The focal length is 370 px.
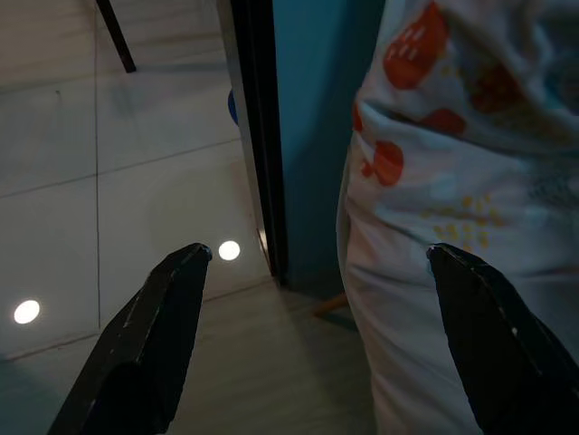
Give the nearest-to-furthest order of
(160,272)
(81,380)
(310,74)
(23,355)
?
(81,380) < (160,272) < (310,74) < (23,355)

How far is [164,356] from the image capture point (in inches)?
2.97

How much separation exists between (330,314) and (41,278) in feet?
2.19

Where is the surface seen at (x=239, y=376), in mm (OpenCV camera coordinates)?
(-112, 334, 773)

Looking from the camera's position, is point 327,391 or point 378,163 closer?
point 378,163

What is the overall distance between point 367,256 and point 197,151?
85.0cm

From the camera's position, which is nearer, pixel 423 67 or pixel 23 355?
pixel 423 67

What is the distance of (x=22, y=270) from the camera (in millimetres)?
858

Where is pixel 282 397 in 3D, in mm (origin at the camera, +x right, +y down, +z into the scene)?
(-21, 373, 762)

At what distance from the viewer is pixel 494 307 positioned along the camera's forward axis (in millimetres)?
78

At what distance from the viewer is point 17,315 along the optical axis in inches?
31.83

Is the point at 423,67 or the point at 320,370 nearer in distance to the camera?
the point at 423,67

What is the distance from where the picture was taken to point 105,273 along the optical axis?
2.798 feet

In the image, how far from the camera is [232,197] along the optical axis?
37.95 inches

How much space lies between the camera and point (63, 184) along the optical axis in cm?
100.3

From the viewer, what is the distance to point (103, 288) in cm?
83.3

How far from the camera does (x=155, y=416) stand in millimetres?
72

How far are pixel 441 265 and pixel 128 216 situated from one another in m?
0.95

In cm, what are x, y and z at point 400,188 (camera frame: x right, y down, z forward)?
(7.9, -2.1, 27.1)

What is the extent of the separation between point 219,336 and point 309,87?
0.57m

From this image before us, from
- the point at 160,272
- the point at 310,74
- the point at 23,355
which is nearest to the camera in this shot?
the point at 160,272

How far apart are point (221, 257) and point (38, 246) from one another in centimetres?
44.7

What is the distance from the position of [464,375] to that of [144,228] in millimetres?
924
